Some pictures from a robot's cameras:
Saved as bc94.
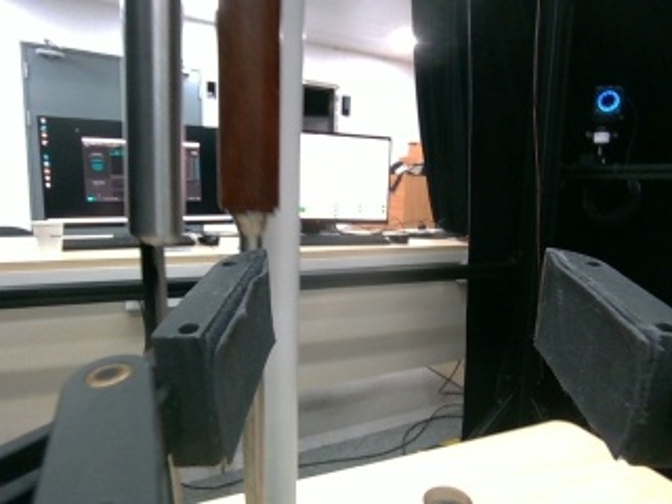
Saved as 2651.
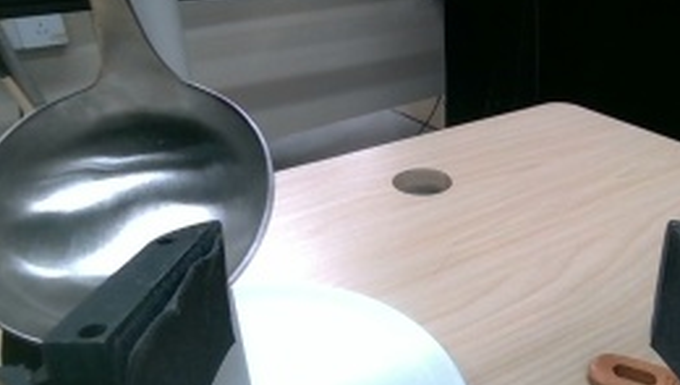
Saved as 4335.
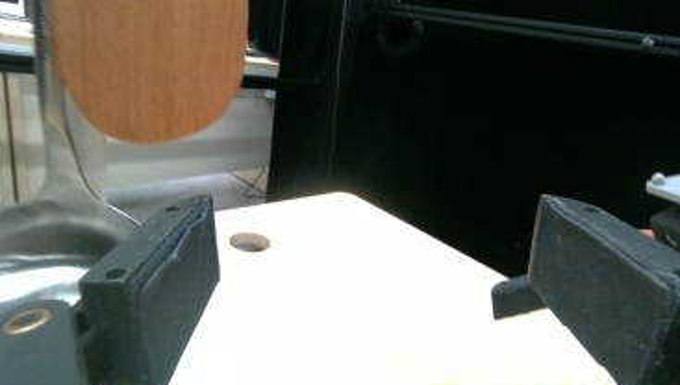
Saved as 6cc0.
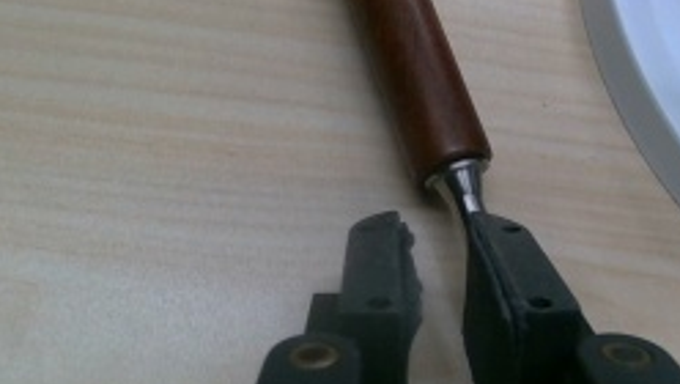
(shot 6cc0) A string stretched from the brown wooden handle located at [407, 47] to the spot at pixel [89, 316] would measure 0.08 metres.
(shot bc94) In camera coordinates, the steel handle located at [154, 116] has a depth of 0.13 metres.
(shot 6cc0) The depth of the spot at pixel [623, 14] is 0.15 metres.
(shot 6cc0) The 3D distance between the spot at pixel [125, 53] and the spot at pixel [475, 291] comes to 0.10 metres.
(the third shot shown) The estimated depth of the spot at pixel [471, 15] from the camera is 1.13 metres.
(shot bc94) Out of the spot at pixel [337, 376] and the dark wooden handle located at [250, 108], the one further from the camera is the spot at pixel [337, 376].
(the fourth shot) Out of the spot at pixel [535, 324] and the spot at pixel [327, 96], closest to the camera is the spot at pixel [535, 324].
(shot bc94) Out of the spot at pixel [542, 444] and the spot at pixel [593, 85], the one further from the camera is the spot at pixel [593, 85].
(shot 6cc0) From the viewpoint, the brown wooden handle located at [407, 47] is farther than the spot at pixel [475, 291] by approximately 0.04 metres.
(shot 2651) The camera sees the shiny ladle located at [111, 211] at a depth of 0.14 metres.
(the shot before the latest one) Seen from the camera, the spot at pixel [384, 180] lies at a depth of 1.50 metres.
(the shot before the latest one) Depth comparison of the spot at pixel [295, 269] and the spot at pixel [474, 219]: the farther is the spot at pixel [474, 219].
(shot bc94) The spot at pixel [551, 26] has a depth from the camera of 1.23 metres.
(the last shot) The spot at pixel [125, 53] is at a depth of 0.14 metres.
